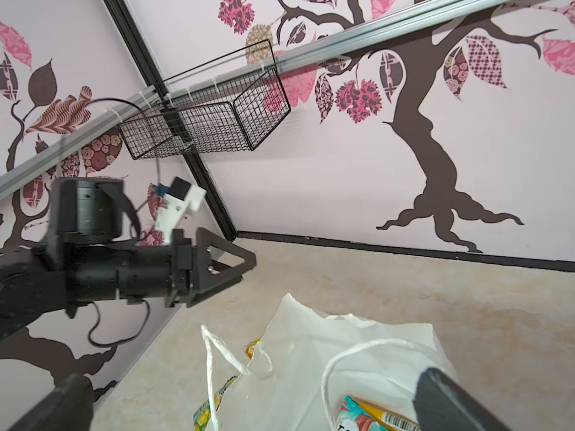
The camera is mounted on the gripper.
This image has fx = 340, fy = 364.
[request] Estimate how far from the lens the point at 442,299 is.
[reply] 61.9 centimetres.
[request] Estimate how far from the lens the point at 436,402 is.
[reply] 9.2 centimetres.
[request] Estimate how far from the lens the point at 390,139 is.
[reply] 65.4 centimetres.
